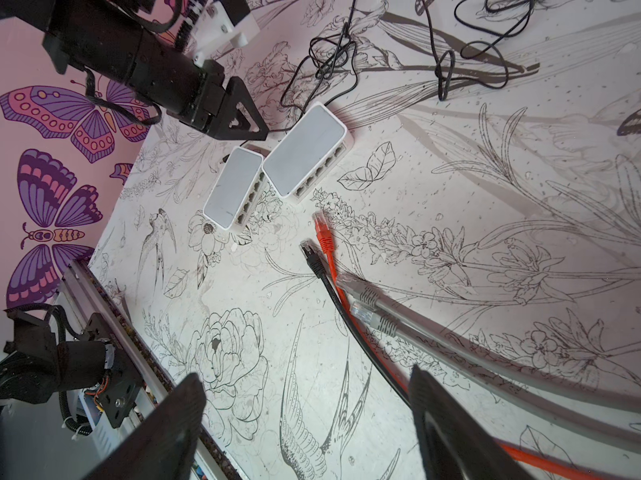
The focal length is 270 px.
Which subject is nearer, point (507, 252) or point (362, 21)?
point (507, 252)

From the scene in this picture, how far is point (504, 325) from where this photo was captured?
0.206 metres

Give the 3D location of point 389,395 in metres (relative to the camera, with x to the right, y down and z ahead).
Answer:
(0.055, 0.119, 0.229)

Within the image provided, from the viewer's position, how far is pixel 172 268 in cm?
40.6

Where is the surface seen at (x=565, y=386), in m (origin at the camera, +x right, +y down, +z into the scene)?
(0.154, 0.087, 0.183)

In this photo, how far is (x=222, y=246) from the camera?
366 mm

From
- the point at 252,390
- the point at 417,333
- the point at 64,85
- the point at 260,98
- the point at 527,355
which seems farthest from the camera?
the point at 64,85

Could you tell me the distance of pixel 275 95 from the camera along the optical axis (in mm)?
392

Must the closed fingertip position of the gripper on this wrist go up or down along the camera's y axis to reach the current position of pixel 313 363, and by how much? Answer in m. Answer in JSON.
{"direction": "down", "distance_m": 0.064}

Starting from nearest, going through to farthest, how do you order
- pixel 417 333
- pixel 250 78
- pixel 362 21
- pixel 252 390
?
pixel 417 333 → pixel 252 390 → pixel 362 21 → pixel 250 78

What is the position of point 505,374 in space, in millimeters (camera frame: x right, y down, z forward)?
(126, 87, 196)

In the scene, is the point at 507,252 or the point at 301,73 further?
the point at 301,73

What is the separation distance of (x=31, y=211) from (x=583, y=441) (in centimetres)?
82.8

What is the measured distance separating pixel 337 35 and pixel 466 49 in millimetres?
173

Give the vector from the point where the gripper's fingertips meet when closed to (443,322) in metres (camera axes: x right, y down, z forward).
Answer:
(0.104, 0.013, 0.129)

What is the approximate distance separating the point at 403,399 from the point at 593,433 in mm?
107

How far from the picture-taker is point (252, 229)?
348 mm

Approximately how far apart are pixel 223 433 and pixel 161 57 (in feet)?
1.205

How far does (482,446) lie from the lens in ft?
0.217

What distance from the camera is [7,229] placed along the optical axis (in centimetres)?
49.0

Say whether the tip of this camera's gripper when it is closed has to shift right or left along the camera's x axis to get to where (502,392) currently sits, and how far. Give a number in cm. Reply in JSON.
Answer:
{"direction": "right", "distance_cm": 12.6}

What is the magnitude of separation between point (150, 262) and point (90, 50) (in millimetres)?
302

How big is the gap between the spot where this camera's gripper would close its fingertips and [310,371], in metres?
0.183

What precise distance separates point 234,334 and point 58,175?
53.7 cm

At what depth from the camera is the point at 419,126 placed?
275 millimetres

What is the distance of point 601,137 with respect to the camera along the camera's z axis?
8.17 inches

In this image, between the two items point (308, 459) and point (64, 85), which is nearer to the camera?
point (308, 459)
